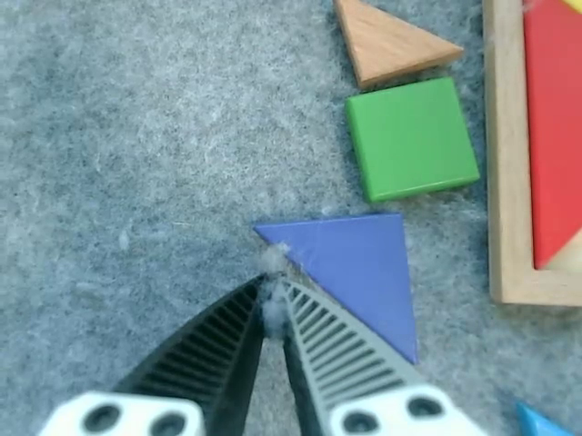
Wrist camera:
Would the green square make it through a 50 millimetres-wide passage? Yes
The indigo triangle at (355, 256) — depth? A rough figure will do. 127 millimetres
What's the straight distance from the tan triangle at (388, 47) over to the indigo triangle at (355, 256)? A rough figure will do. 69 millimetres
